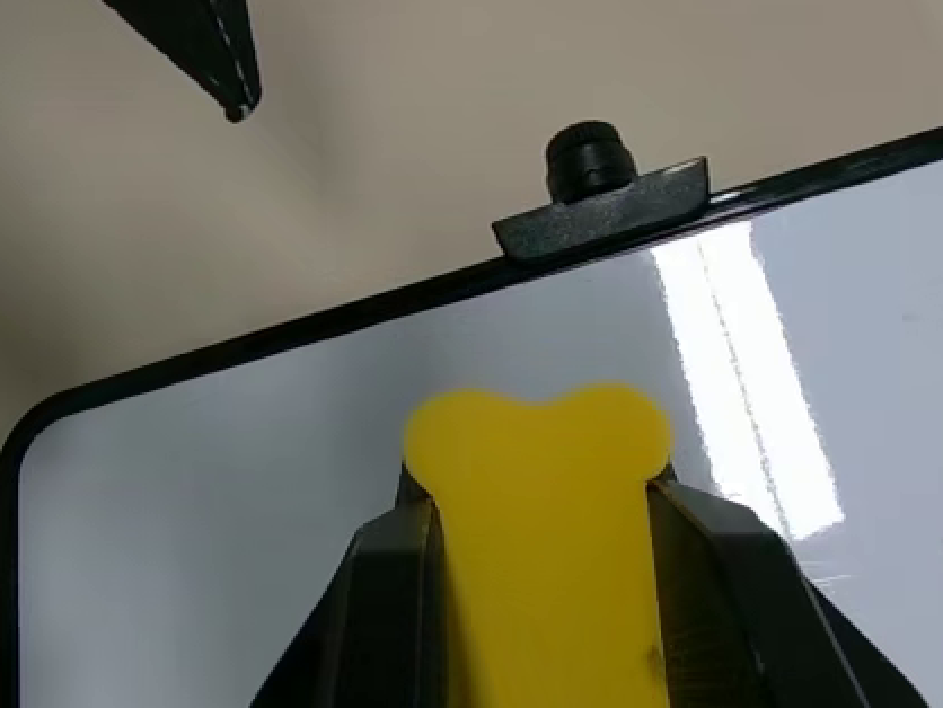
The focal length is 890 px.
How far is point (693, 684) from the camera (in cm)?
8.1
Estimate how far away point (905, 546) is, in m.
0.12
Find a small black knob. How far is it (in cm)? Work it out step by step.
Location: (589, 163)
Endpoints: (547, 171), (625, 146)
Span in the image = sqrt((625 - 547)**2 + (171 - 146)**2) = 82 px
Physical span ~ 1.3 cm
Distance from the camera = focal length * physical span / span in the image = 890 * 1.3 / 82 = 14.1 cm
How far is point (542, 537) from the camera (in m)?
0.10
